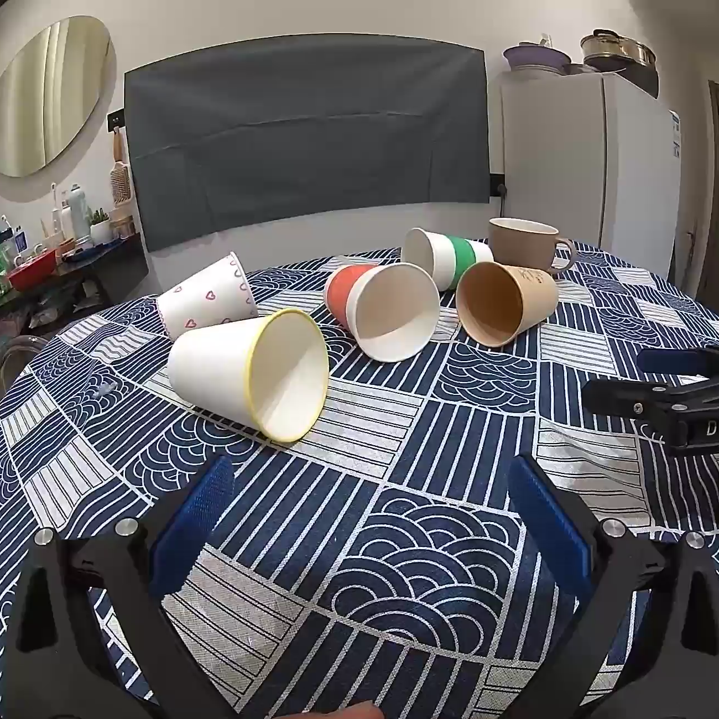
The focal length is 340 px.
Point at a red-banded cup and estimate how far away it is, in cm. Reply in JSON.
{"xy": [386, 310], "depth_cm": 25.7}
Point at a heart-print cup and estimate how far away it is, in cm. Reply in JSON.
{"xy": [207, 302], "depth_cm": 28.5}
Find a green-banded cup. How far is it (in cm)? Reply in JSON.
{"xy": [447, 258], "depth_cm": 33.2}
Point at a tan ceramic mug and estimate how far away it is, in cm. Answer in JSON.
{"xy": [527, 244], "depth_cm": 38.0}
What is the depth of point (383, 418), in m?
0.210
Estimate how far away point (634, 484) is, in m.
0.140
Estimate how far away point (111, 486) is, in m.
0.158
